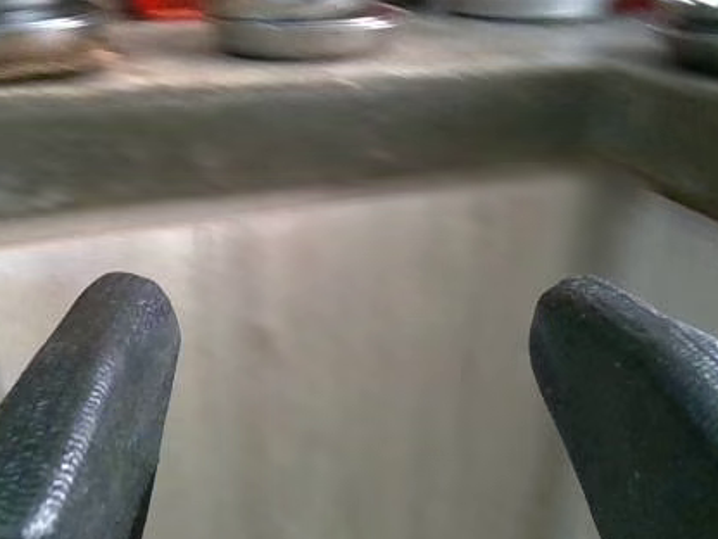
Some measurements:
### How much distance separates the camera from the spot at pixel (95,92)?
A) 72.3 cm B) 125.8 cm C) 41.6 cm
C

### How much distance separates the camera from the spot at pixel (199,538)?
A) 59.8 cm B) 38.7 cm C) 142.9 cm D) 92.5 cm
A

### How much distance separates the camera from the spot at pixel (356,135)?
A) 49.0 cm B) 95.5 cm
A

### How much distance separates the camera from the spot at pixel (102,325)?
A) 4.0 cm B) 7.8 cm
B

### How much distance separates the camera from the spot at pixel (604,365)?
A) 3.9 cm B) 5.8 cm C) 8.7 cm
C

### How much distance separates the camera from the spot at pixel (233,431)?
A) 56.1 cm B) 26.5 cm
A

